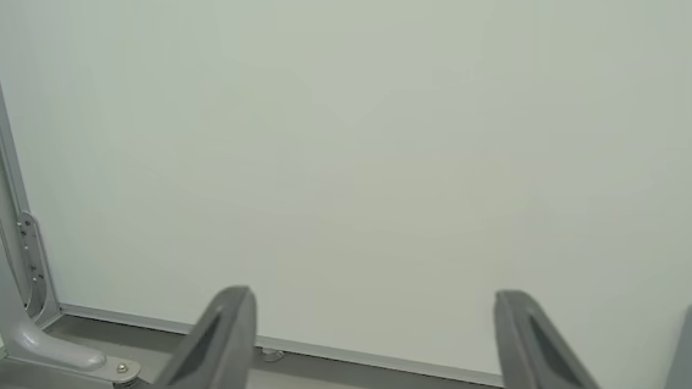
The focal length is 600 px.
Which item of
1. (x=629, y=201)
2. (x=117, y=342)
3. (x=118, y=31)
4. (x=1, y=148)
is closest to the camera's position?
(x=629, y=201)

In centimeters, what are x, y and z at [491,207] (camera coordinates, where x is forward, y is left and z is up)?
(72.5, -17.6, -1.7)

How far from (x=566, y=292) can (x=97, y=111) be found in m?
0.66

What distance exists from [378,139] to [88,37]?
403mm

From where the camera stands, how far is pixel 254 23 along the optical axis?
28.87 inches

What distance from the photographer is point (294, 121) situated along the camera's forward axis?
76.0 cm

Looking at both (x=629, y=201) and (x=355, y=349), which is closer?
(x=629, y=201)

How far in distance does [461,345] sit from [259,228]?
12.60 inches

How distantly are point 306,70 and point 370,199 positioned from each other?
0.575ft

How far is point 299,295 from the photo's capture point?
2.768 ft

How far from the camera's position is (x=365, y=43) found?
0.70m

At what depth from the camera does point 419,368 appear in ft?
2.71

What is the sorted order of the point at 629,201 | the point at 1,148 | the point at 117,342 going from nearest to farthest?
1. the point at 629,201
2. the point at 1,148
3. the point at 117,342

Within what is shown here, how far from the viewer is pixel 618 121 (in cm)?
65.6

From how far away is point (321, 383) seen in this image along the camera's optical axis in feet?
2.98

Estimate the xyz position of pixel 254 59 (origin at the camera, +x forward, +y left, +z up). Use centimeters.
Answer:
(74.8, 11.0, 16.2)

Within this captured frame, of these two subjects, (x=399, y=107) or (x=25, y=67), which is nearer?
(x=399, y=107)

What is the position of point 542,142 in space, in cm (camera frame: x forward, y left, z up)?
(68.5, -22.3, 5.8)

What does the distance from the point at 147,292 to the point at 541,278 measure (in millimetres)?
583

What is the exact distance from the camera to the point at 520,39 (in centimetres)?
65.9

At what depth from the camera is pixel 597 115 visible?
660 mm

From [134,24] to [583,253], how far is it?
620 millimetres

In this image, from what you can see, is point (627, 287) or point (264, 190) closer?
point (627, 287)
